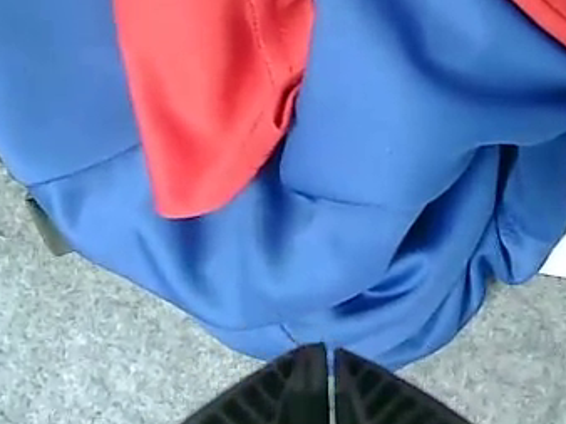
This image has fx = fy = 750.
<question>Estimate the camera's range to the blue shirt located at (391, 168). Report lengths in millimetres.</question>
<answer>160 millimetres</answer>
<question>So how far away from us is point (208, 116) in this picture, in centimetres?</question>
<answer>19.0 centimetres</answer>
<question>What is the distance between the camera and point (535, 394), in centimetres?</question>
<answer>23.7 centimetres</answer>
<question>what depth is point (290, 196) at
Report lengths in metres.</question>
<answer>0.205 metres</answer>
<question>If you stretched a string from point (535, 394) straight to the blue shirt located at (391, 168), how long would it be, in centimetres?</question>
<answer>11.9 centimetres</answer>
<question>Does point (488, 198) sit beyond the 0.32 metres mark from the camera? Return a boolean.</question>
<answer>false</answer>
